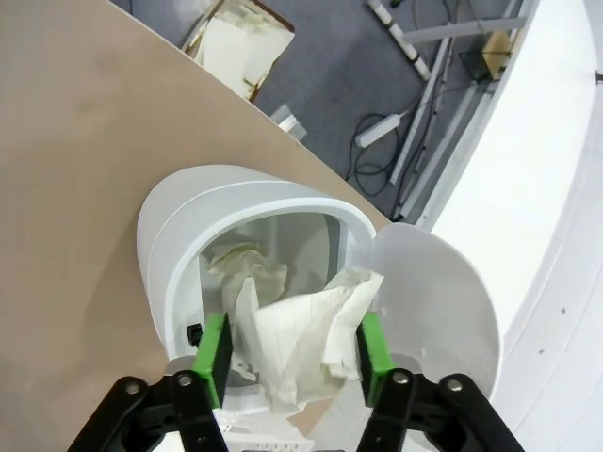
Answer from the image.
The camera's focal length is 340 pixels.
Between the white bin at 174,273 and the spot at 187,411, the nearer to the camera turns out to be the spot at 187,411.
Between the spot at 392,166 and the spot at 152,80, the nearer to the camera turns out to be the spot at 152,80.
Between the spot at 219,50 and the spot at 148,57, the nearer to the camera turns out to be the spot at 148,57.
Between the spot at 38,405 and the spot at 417,104, the nearer to the camera turns out to be the spot at 38,405.
